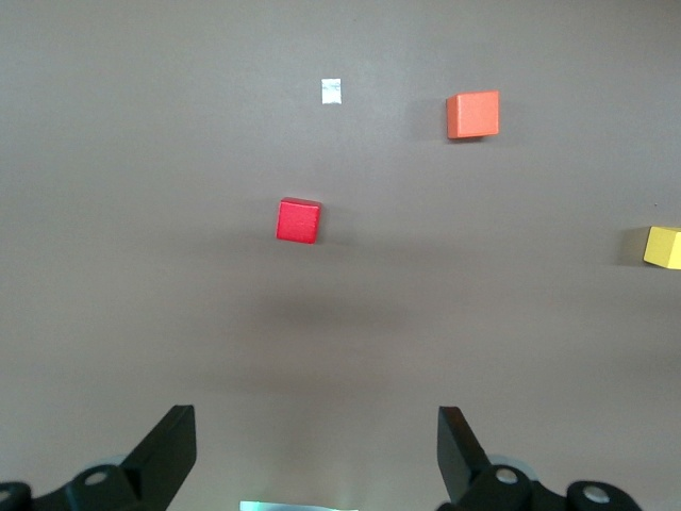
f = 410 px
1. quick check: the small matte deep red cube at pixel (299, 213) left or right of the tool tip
Left
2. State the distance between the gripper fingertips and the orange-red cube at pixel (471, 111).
43.1 cm
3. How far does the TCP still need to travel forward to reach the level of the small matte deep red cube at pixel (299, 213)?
35.8 cm
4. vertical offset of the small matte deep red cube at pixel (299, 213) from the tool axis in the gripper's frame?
8.9 cm up
